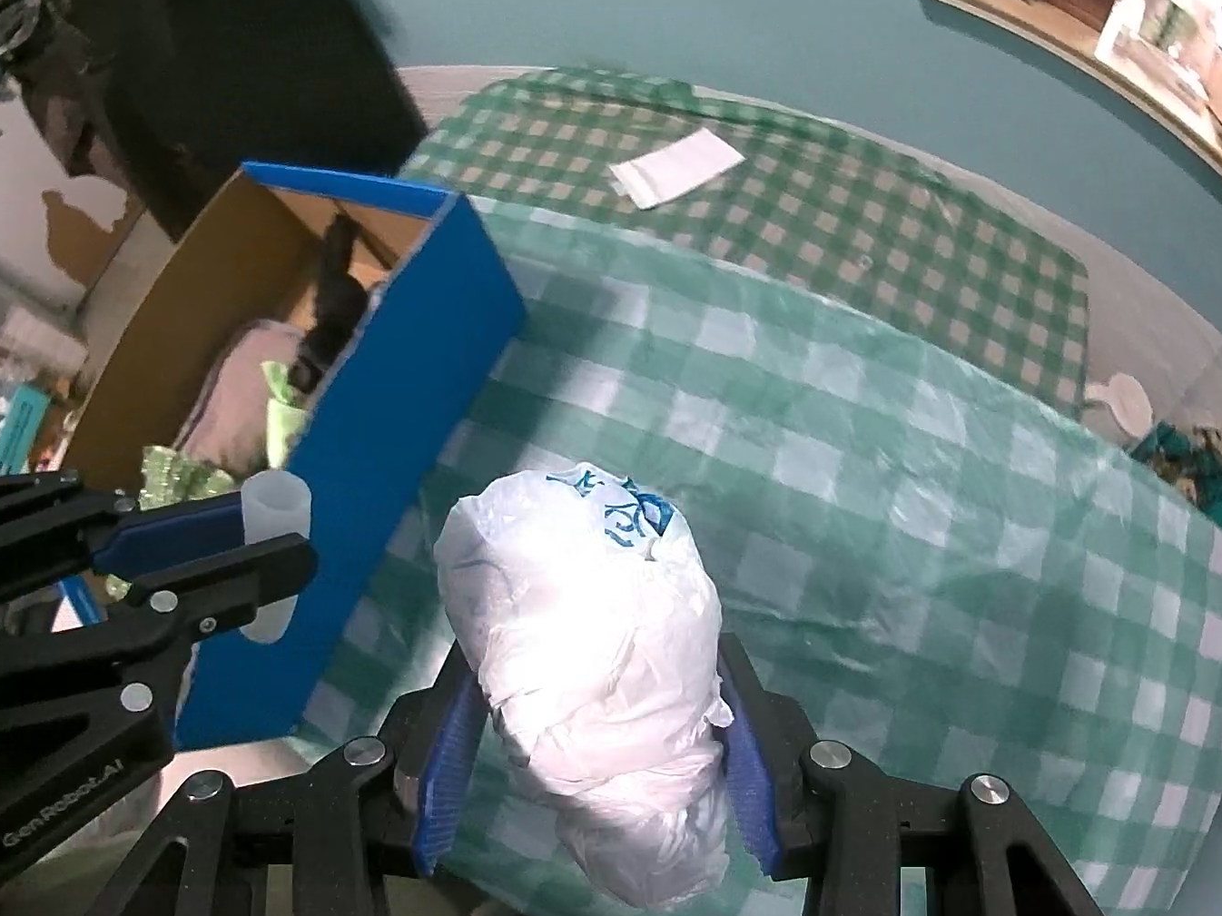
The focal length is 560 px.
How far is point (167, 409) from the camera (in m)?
0.320
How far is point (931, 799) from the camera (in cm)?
6.6
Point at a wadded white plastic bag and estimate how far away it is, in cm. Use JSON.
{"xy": [592, 645], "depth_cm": 8.3}
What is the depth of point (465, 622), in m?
0.093
